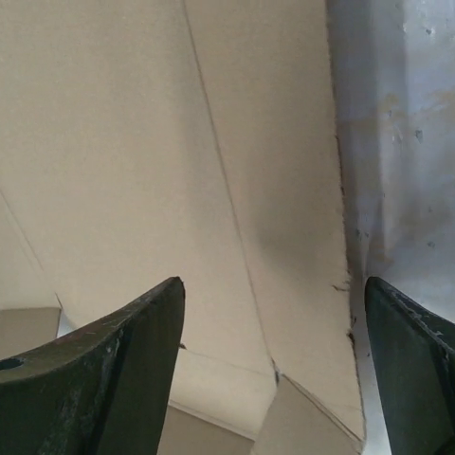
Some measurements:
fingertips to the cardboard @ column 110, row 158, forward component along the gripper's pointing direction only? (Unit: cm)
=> approx. 6.5 centimetres
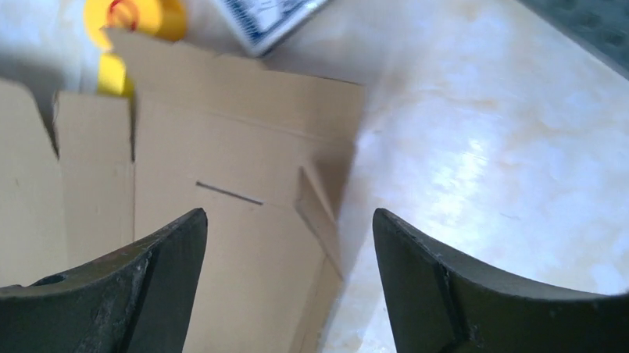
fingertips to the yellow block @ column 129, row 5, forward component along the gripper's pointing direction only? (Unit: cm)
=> approx. 14.2 centimetres
